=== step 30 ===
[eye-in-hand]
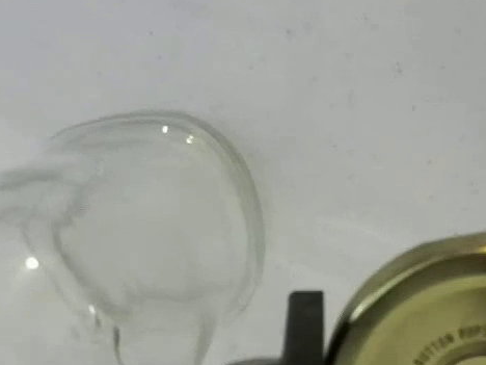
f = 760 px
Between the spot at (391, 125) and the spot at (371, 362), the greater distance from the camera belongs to the spot at (391, 125).
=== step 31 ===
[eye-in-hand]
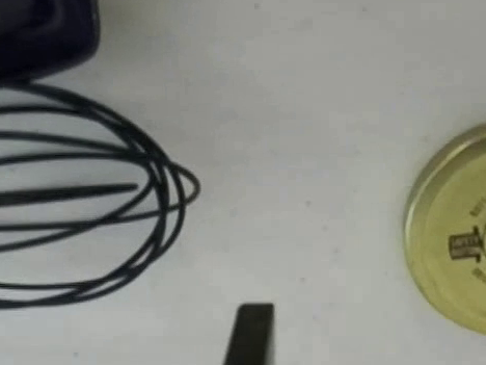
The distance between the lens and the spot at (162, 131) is 22.7 cm.
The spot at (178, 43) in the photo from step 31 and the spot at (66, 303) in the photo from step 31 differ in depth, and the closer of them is the spot at (178, 43) in the photo from step 31.
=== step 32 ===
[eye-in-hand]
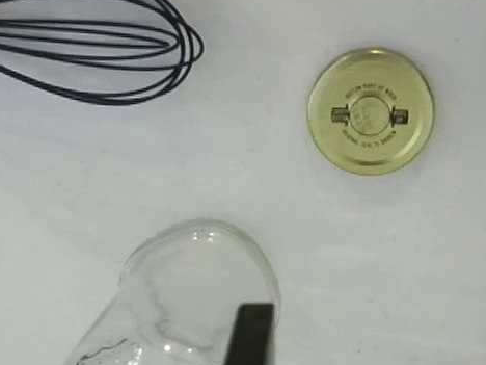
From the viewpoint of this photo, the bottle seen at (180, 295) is 42.7 cm away.
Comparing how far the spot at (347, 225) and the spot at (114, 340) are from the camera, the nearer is the spot at (114, 340).
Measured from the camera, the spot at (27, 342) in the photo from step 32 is 48.8 cm away.
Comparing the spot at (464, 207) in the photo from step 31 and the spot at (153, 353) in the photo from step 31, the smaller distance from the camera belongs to the spot at (464, 207) in the photo from step 31.
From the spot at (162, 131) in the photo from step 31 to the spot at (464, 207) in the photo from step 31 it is 9.0 cm.
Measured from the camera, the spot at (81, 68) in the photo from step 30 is 29.9 cm away.
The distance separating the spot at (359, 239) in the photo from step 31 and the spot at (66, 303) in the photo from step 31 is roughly 9.6 cm.
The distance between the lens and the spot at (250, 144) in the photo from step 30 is 29.0 cm.
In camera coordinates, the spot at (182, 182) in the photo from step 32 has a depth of 43.8 cm.
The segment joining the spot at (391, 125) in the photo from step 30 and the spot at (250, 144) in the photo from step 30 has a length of 5.3 cm.
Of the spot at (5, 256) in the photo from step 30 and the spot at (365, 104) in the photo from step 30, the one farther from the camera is the spot at (365, 104) in the photo from step 30.
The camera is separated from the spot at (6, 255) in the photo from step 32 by 46.9 cm.
